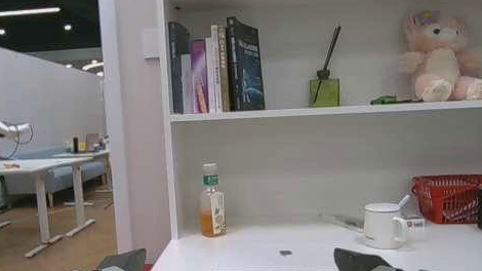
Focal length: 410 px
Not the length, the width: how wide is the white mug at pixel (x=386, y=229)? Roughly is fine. Approx. 0.10 meters
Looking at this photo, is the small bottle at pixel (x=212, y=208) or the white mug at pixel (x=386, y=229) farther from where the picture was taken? The small bottle
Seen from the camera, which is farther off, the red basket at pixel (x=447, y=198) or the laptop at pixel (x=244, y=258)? The red basket
